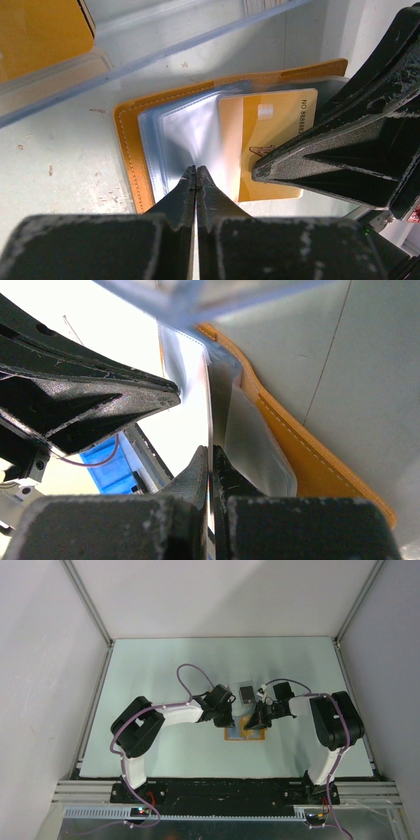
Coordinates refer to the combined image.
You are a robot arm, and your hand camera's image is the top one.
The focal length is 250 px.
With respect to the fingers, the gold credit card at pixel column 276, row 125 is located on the right.
